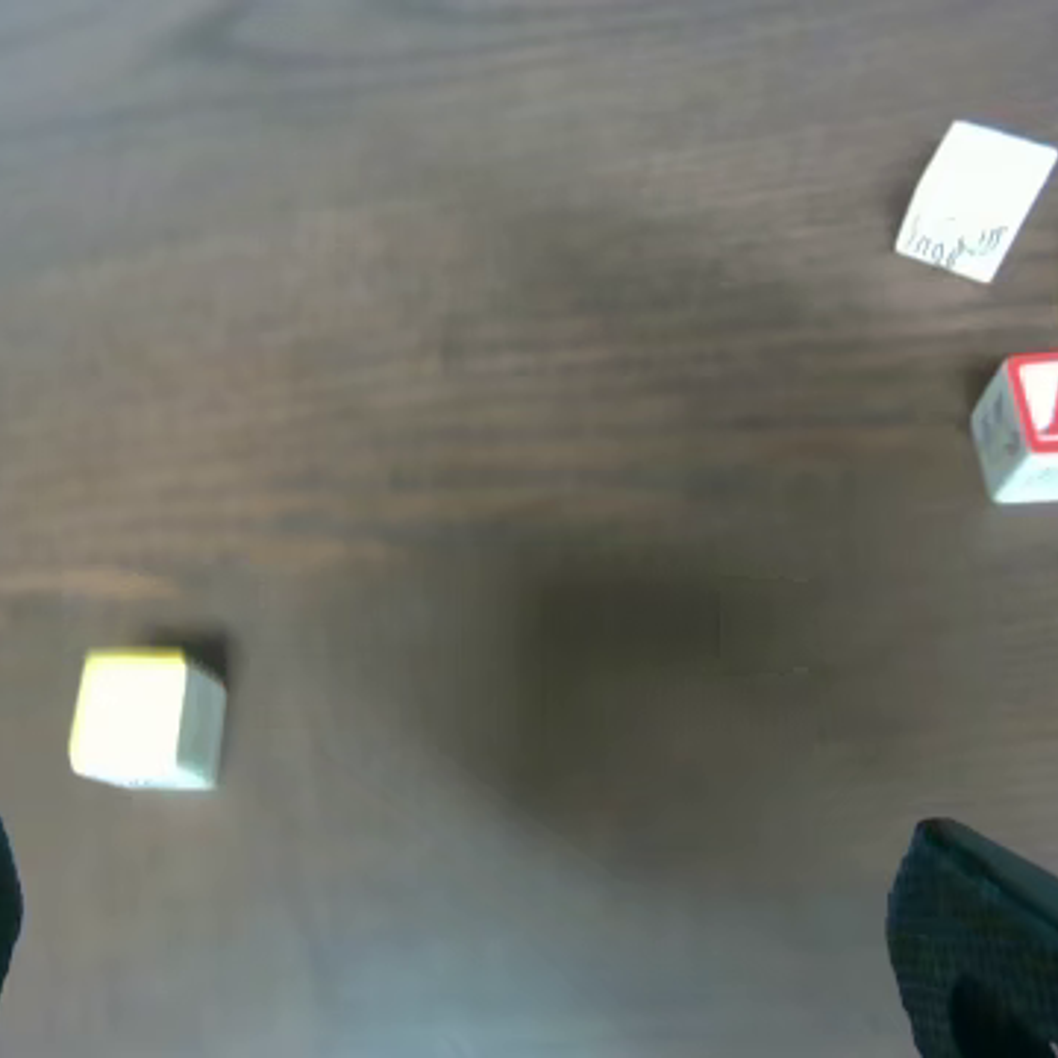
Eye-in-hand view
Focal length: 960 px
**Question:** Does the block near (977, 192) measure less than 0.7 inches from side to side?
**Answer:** no

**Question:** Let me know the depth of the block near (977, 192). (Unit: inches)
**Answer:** 10.8 inches

